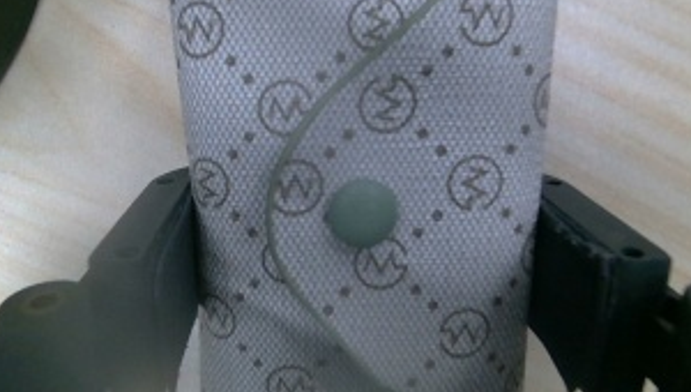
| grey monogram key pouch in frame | 1. |
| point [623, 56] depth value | 9.9 cm. |
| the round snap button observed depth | 7.1 cm. |
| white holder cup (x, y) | Not in this picture. |
